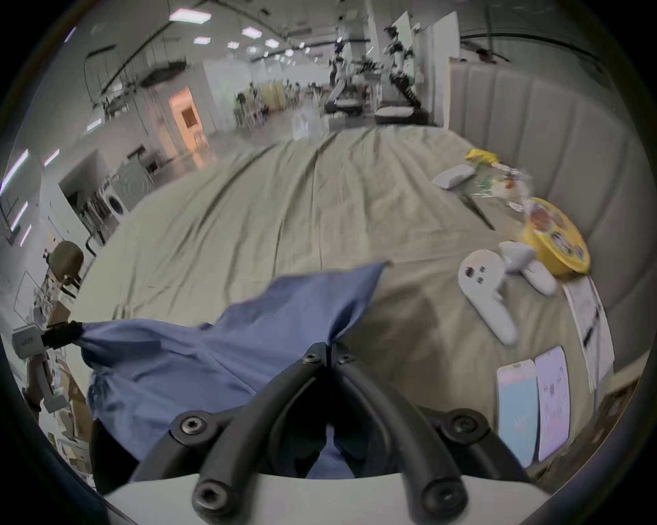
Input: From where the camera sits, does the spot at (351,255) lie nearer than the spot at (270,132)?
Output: Yes
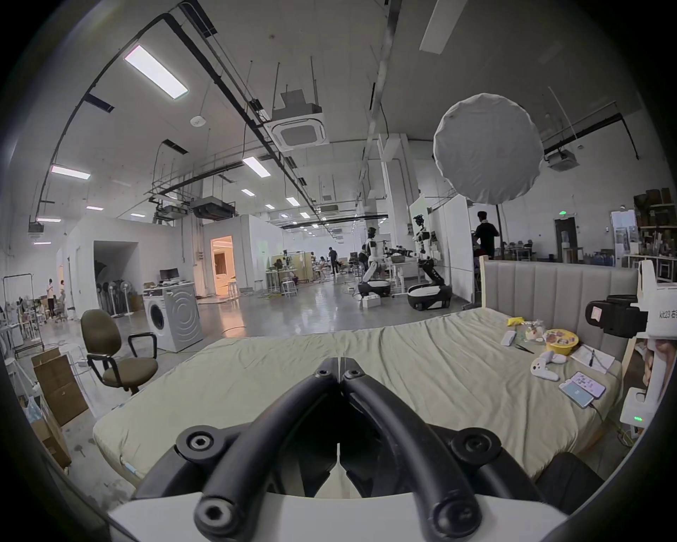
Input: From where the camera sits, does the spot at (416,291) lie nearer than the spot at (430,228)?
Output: Yes
